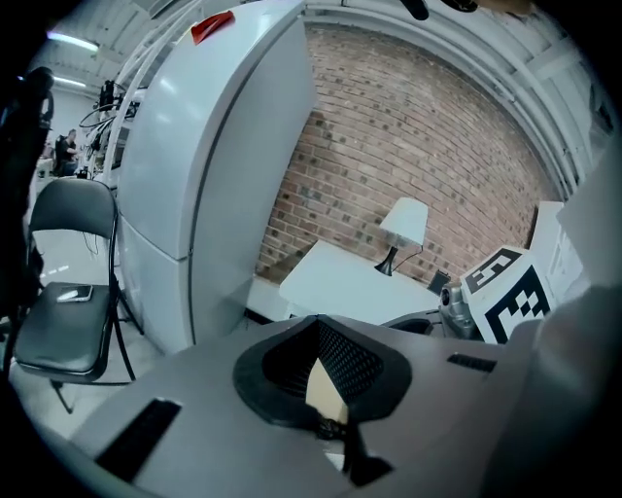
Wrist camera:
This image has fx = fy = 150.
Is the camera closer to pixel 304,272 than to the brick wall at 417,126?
yes
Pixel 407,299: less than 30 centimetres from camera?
no
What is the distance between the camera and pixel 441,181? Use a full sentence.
Pixel 441,181 is at a depth of 66.4 centimetres.
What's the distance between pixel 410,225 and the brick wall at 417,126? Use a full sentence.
As the crow flies, pixel 410,225 to the brick wall at 417,126 is 65.7 centimetres.
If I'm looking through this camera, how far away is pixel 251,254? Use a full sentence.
From the viewpoint of this photo, pixel 251,254 is 74.0 centimetres away.
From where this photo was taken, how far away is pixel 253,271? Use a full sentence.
From where the picture was taken, pixel 253,271 is about 85.4 centimetres away.
